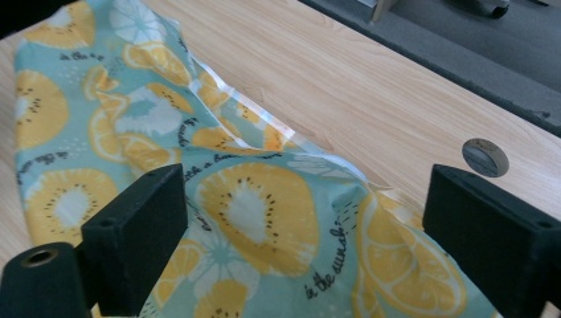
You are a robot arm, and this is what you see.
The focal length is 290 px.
Question: Camera distance of point (81,107)? Use a full sentence.
Answer: Point (81,107) sits 26.5 cm from the camera.

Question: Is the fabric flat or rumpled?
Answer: The fabric is rumpled, with folds and raised creases.

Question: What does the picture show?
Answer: A gripper's two black fingers are over a teal fabric item printed with yellow fruit slices, lying on a light wooden table.

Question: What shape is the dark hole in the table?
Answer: Round

